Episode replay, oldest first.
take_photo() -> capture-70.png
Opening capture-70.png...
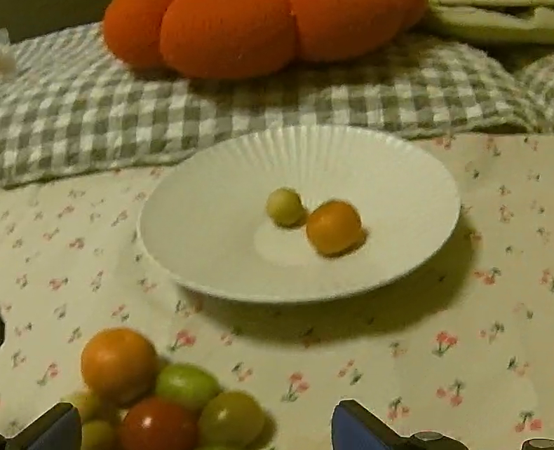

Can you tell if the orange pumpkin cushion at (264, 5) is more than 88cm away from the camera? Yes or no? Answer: No
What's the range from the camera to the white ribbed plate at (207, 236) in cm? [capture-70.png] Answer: 35.9cm
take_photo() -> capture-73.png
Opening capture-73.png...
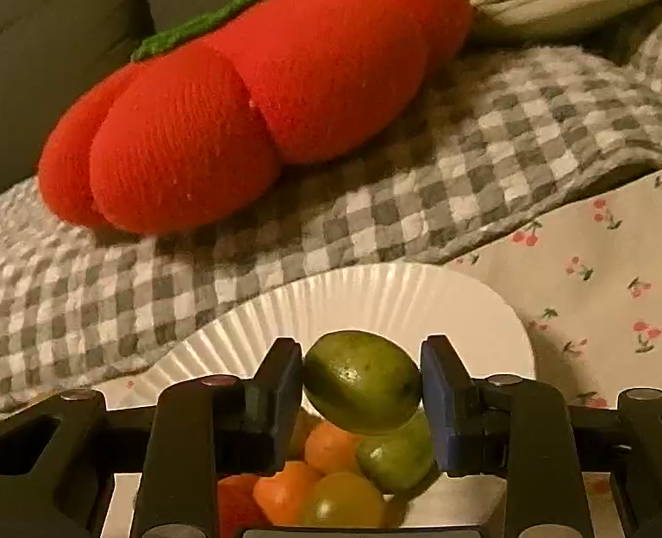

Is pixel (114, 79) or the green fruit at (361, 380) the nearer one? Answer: The green fruit at (361, 380)
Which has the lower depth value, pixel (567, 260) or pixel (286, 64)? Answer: Pixel (567, 260)
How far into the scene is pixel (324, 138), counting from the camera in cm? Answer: 37.8cm
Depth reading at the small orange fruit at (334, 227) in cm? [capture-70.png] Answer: 33.0cm
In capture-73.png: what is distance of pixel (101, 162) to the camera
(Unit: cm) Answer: 38.9cm
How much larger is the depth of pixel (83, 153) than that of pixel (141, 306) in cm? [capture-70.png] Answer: 16.1cm
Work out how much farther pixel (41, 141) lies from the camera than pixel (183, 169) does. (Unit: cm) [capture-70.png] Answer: 10.0cm
